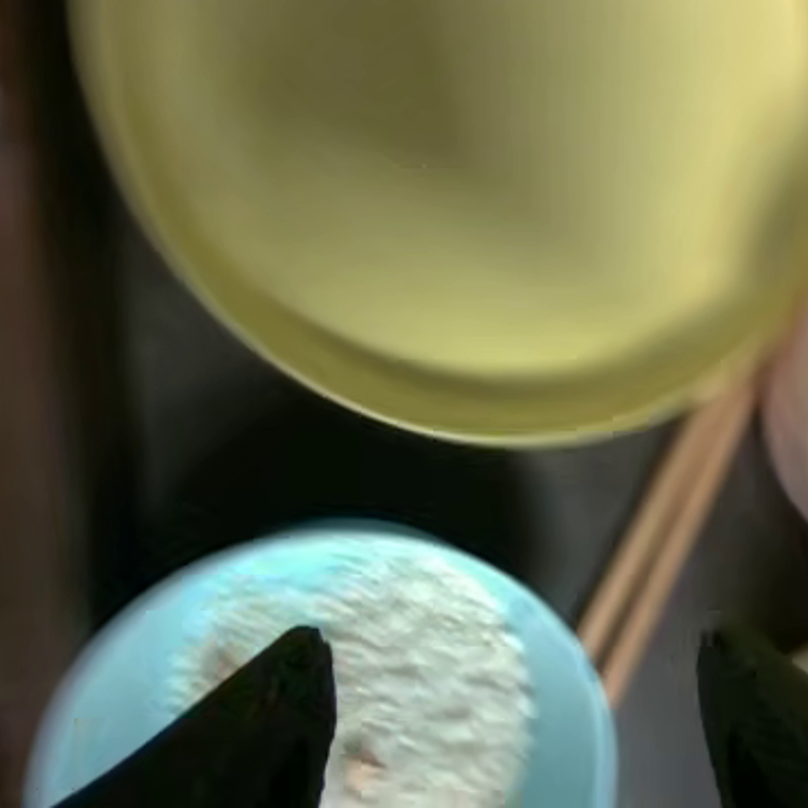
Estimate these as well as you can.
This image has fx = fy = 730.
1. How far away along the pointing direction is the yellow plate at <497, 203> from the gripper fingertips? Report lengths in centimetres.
~12.1 cm
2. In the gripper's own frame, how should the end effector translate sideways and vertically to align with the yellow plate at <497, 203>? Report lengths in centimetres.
left by 0.3 cm, then up by 3.6 cm
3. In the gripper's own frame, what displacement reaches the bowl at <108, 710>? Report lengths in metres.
left by 0.091 m, then down by 0.062 m, then forward by 0.046 m
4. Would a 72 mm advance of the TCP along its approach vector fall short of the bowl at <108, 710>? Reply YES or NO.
NO
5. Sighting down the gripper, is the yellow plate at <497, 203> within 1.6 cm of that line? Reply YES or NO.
NO
